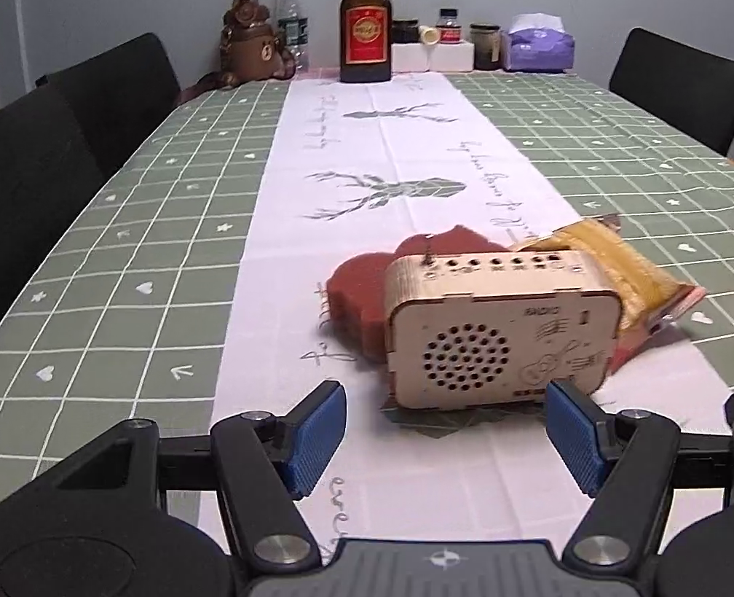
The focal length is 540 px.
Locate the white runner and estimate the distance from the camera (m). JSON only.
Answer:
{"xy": [368, 153], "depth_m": 0.615}

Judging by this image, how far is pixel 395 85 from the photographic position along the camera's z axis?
3.005ft

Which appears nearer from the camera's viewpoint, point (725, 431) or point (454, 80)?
point (725, 431)

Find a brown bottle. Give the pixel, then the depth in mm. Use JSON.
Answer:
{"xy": [365, 19], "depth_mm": 875}

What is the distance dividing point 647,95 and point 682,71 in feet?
0.32

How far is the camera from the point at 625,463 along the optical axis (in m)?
0.08

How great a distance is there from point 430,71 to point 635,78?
0.41 m

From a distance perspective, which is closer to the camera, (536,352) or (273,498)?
(273,498)

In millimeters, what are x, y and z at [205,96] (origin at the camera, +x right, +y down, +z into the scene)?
(-302, -357, 911)

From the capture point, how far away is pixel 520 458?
0.819 ft

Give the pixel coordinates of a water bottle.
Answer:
(293, 16)

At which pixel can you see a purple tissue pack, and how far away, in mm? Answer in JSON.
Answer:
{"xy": [540, 47], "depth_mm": 995}

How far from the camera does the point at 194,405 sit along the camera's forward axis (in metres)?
0.29

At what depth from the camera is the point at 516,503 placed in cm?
22.8

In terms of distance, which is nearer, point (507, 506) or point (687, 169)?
point (507, 506)

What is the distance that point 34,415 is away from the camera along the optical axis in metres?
0.28

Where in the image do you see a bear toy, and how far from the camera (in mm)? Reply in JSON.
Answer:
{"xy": [253, 40], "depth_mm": 944}

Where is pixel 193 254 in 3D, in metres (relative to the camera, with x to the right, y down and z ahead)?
(-0.142, -0.034, 0.428)

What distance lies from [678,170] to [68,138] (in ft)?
2.36

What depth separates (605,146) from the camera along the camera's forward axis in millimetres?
632

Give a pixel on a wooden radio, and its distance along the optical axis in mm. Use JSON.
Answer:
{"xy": [499, 332], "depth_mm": 249}

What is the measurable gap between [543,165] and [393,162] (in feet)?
0.55

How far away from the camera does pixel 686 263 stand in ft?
1.28
